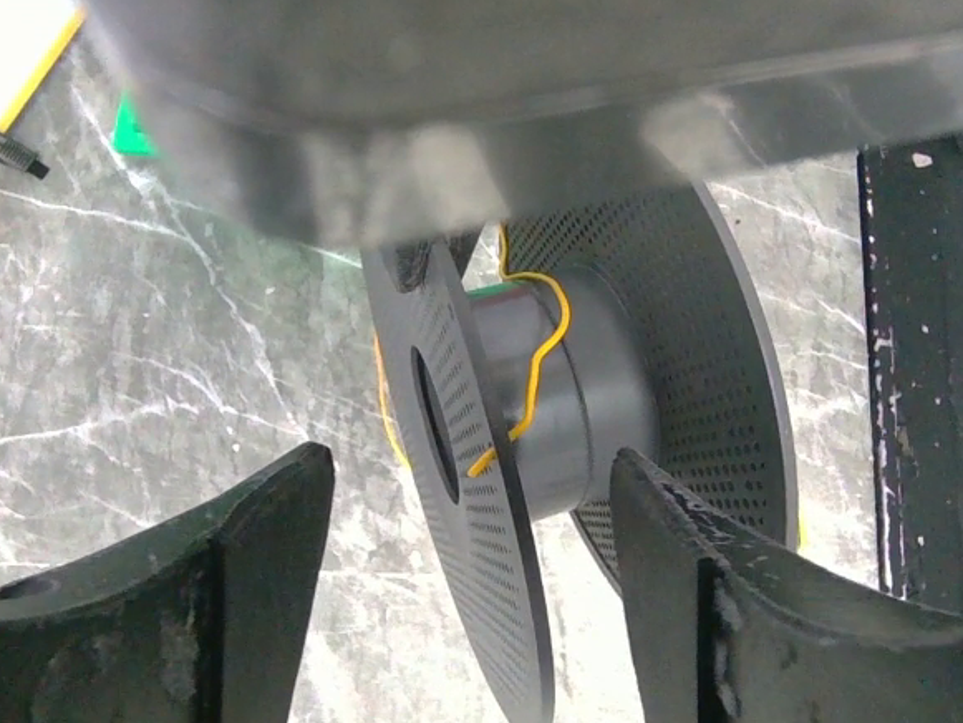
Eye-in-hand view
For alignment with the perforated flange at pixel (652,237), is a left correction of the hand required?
No

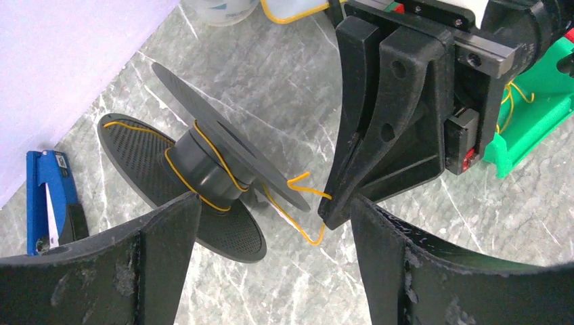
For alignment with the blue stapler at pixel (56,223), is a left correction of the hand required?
Yes

